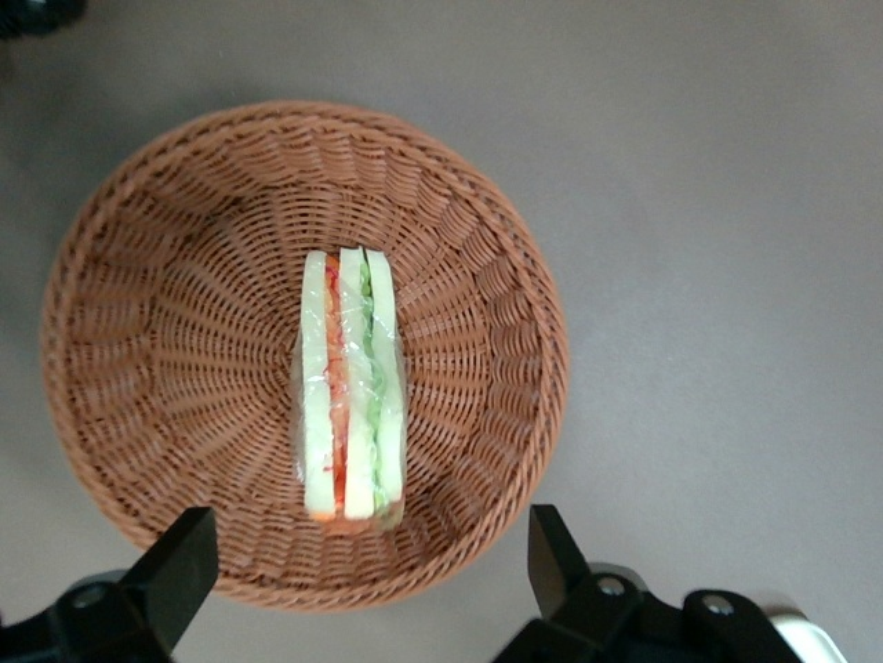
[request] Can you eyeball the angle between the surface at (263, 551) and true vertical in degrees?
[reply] 35
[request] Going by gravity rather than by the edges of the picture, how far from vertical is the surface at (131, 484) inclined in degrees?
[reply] 30
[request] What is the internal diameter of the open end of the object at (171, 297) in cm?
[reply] 27.2
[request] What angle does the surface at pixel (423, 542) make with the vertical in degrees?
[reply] 28
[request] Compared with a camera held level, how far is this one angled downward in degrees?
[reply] 81
